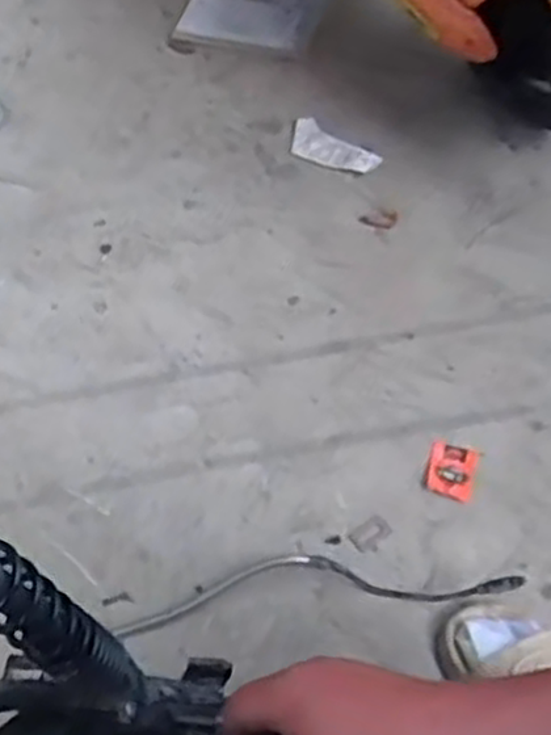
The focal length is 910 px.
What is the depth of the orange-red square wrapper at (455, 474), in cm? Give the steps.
Endpoints: (456, 445), (443, 496)
True span: about 6.2 cm
Span in the image = sqrt((456 - 443)^2 + (496 - 445)^2) = 53 px
Depth = focal length * true span / span in the image = 910 * 6.2 / 53 = 106.5 cm
